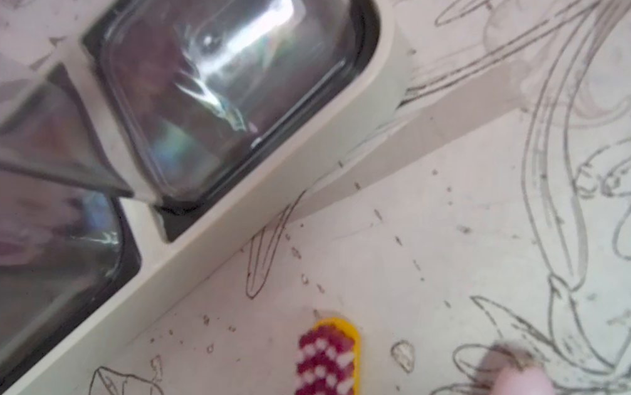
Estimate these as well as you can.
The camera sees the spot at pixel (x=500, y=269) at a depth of 91mm.
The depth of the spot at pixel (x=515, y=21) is 100mm.
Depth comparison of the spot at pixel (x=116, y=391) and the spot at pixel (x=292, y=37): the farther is the spot at pixel (x=116, y=391).
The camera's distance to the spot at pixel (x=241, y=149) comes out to 99mm.
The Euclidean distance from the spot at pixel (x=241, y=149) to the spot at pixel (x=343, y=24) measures 34mm.
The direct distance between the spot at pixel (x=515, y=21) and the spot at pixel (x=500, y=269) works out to 55mm.
